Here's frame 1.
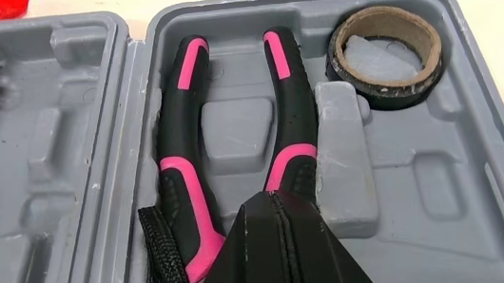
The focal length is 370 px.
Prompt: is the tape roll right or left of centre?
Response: right

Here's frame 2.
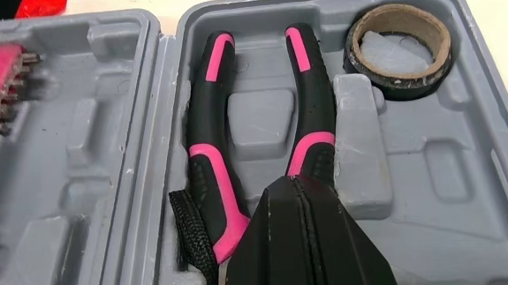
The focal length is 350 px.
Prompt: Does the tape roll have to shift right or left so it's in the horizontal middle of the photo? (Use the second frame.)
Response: left

